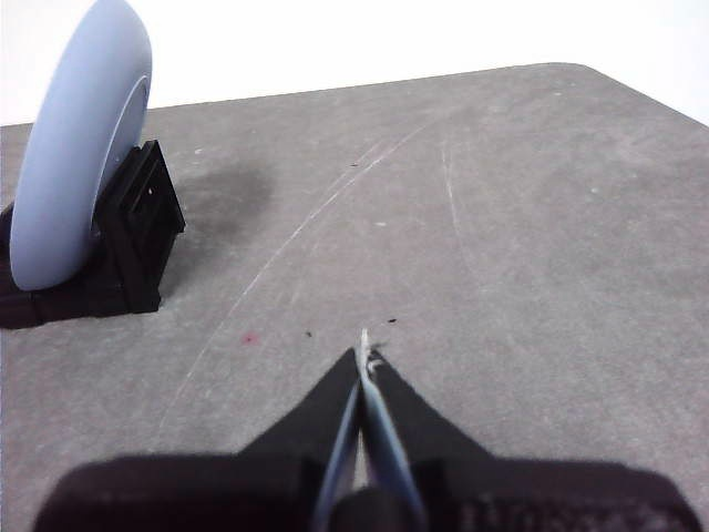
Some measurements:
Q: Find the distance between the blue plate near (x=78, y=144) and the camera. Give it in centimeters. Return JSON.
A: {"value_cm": 25.4}
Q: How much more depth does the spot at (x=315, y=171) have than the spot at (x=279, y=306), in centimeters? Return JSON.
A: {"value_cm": 17.3}
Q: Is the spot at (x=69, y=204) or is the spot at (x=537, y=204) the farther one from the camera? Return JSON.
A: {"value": "spot at (x=537, y=204)"}
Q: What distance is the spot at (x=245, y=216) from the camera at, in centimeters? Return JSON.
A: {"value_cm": 43.9}
